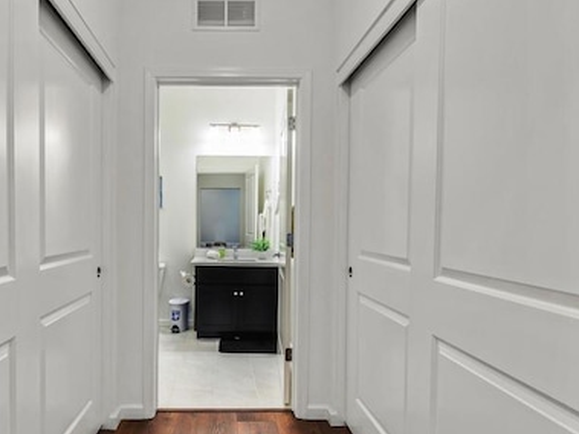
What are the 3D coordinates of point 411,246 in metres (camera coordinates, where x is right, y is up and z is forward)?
(0.42, -0.11, 1.74)

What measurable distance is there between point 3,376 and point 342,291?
1.76 meters

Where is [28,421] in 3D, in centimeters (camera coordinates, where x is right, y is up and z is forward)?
(-81, -63, 131)

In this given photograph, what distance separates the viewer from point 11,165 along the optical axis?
1.22 metres

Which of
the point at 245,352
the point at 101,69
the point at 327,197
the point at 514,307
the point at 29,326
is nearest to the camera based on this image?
the point at 514,307

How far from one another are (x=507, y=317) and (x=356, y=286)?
127 centimetres

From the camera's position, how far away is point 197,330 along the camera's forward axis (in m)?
4.20

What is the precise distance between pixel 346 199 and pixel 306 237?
292mm

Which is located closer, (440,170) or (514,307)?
(514,307)

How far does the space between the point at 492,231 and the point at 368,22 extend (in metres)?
1.22

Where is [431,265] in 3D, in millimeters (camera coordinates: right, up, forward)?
(433, -154, 1537)

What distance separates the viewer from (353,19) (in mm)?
2301

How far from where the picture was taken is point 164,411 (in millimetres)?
2558

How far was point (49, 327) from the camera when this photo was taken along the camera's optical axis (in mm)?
1569

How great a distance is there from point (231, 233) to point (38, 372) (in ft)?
11.3

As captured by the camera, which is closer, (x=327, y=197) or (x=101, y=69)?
(x=101, y=69)

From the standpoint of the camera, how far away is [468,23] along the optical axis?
1.38 metres

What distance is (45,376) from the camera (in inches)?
59.8

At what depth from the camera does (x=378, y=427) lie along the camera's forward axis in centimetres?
208

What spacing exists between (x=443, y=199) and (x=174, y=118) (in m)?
3.77

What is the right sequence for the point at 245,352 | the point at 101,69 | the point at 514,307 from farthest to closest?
the point at 245,352
the point at 101,69
the point at 514,307

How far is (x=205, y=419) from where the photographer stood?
2503mm

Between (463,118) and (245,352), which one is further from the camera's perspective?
(245,352)
